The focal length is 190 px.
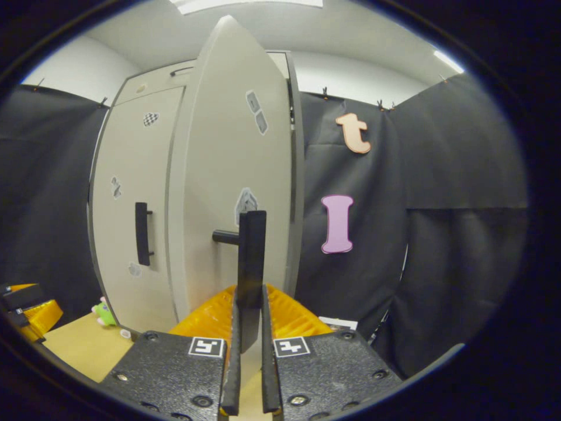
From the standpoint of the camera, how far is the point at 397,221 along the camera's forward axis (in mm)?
890

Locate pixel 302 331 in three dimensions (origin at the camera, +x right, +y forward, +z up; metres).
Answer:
(0.016, 0.081, -0.073)

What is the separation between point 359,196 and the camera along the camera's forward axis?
892mm

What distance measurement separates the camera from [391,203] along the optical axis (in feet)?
2.93

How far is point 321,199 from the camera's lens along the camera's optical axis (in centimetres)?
88.3

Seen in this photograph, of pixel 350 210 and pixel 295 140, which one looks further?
pixel 350 210

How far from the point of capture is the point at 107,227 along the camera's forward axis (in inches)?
12.28

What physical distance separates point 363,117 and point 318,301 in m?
1.21

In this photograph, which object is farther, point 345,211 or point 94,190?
point 345,211

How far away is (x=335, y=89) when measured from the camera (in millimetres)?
943

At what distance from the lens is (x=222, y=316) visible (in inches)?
3.65

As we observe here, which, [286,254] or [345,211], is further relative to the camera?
[345,211]

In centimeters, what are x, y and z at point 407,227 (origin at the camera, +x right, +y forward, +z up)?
(73.3, 88.6, -10.1)

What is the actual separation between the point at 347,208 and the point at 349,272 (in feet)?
1.22

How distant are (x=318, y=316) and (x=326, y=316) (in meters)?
0.05

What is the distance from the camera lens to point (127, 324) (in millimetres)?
333

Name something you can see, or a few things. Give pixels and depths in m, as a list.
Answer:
- printed card (336, 321): 0.608 m
- small green toy (104, 312): 0.388 m

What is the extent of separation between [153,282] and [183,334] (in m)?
0.37
